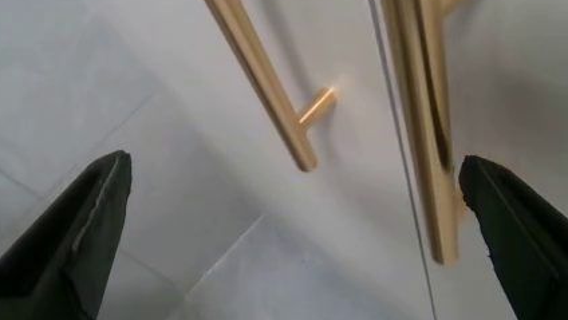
Compute the depth of the surface at [185, 115] in camera coordinates.
654 millimeters
Depth order question: does the surface at [249, 291] come after the surface at [79, 141] going away from the camera? (Y/N)
Y
Determine the additional camera distance of the surface at [161, 218] over the surface at [44, 173].
148 millimeters
How far does the surface at [34, 168] lie from the point of view of this shot?
558 millimeters
